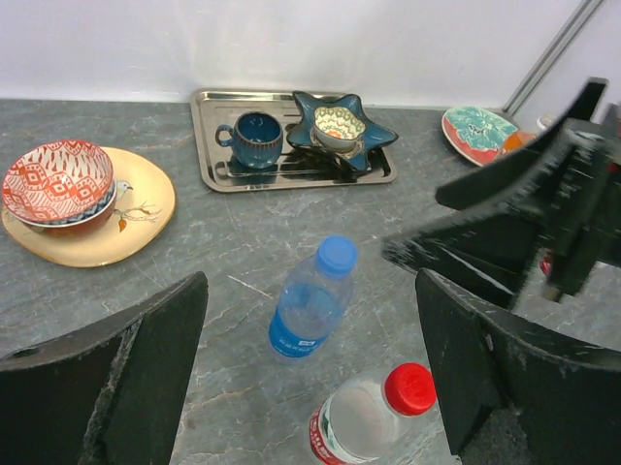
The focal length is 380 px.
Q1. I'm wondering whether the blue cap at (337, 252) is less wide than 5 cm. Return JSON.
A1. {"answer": true}

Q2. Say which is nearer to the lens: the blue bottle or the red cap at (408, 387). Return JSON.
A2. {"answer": "red cap"}

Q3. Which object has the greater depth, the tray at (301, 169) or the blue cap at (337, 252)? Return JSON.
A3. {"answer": "tray"}

